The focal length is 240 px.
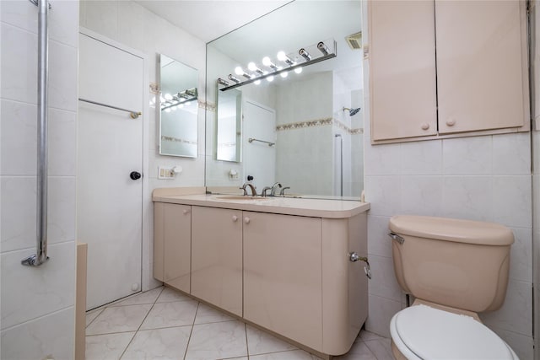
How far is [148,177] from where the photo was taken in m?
1.93

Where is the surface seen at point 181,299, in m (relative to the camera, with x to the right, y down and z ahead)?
(-0.68, 0.92, 1.81)

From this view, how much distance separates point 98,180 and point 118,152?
0.25m

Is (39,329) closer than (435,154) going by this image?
Yes

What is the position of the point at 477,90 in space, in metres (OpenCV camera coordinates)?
(1.00, -0.43, 1.14)

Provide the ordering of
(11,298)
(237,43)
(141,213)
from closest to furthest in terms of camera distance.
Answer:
(11,298) → (141,213) → (237,43)

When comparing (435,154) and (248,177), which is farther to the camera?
(248,177)

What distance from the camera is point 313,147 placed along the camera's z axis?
1.89m

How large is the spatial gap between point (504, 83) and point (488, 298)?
37.7 inches

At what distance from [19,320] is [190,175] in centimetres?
150

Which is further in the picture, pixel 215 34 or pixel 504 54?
pixel 215 34

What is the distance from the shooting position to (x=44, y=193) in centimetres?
82

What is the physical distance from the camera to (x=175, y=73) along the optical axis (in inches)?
83.0

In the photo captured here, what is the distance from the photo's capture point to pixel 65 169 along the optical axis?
95 cm

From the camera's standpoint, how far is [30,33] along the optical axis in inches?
33.8

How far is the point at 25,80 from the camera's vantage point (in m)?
0.84

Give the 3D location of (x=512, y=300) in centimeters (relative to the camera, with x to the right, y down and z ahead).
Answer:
(113, 56, 110)

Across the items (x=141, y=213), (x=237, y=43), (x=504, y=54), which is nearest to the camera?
(x=504, y=54)

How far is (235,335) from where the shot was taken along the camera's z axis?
4.57 ft

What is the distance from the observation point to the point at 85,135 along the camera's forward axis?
1.58 metres

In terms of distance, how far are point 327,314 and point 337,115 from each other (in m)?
1.33

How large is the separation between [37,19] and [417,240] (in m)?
1.78

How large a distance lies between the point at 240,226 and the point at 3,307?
3.16 feet
